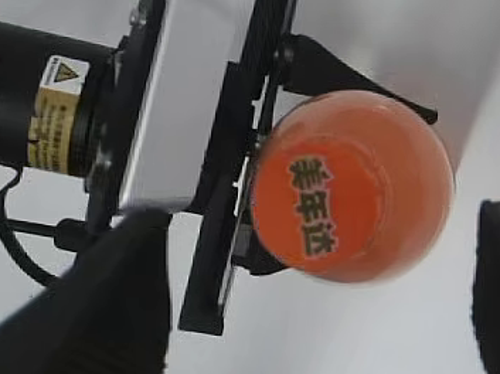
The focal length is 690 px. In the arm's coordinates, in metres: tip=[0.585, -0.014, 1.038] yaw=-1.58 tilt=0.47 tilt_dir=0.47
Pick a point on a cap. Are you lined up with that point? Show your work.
Cap: pixel (316, 197)
Spot straight below the gripper: (351, 228)
Gap right in the picture ≈ -0.007 m
Gap up in the picture ≈ 0.007 m
Picture right, in the arm's axes = (cos(yaw), sin(yaw)) = (cos(-1.58), sin(-1.58)) = (-0.009, -1.000)
Picture up, in the arm's axes = (-sin(yaw), cos(yaw)) = (1.000, -0.009)
Move = gap right × picture right + gap up × picture up = -0.007 × (-0.009, -1.000) + 0.007 × (1.000, -0.009) = (0.007, 0.007) m
New position = tip + move = (0.585, -0.014) + (0.007, 0.007) = (0.592, -0.007) m
Length of the move = √(0.007² + 0.007²) = 0.010 m
Lined up (within 0.02 m)? 0.010 < 0.02, so yes
